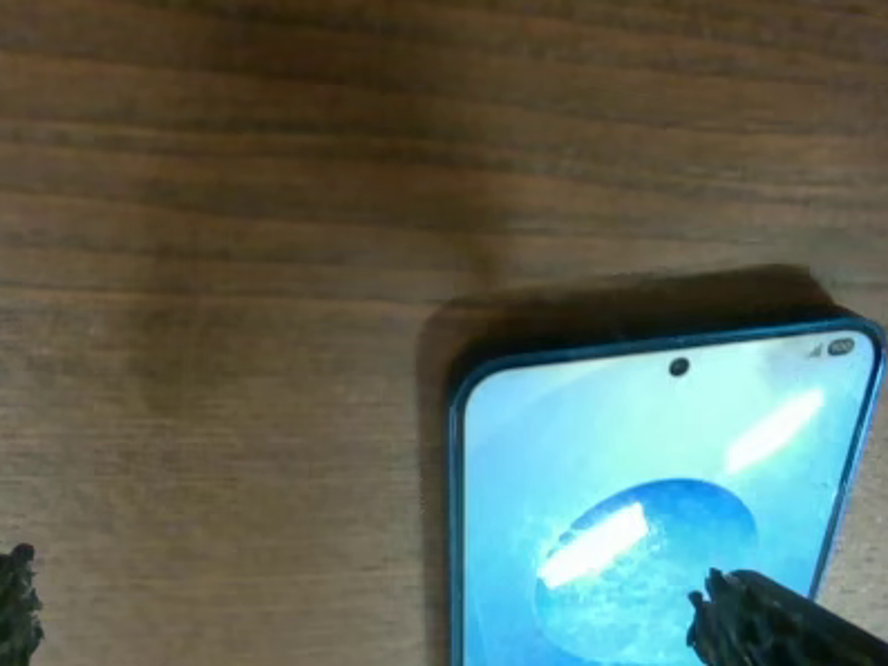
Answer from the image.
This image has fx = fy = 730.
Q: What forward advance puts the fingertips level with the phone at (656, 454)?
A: Roughly 3.2 centimetres.
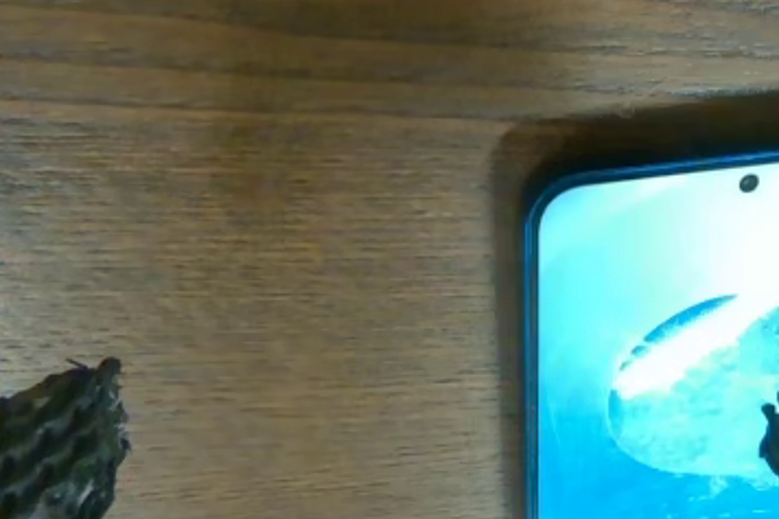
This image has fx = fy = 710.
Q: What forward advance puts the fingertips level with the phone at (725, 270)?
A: Roughly 3.3 centimetres.
